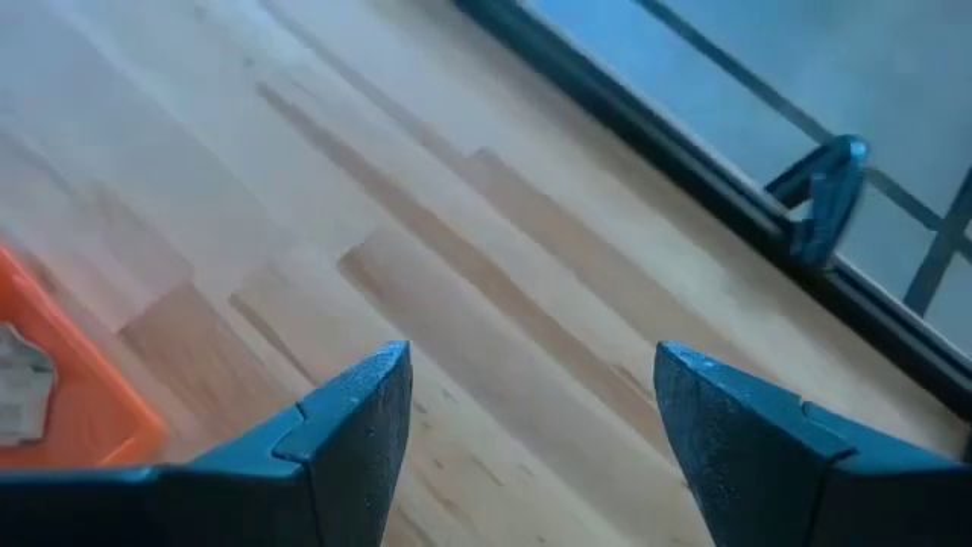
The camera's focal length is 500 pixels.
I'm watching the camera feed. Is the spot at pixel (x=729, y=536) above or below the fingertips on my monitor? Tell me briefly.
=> The spot at pixel (x=729, y=536) appears below the fingertips in the 2D image.
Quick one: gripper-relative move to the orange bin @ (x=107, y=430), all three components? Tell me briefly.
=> Looks like 17.6 cm to the left, 8.0 cm down and 7.6 cm forward.
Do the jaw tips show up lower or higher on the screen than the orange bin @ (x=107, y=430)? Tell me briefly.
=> In the 2D image, the jaw tips appear higher than the orange bin @ (x=107, y=430).
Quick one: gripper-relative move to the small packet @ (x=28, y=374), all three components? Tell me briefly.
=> Looks like 20.3 cm to the left, 5.3 cm down and 7.8 cm forward.
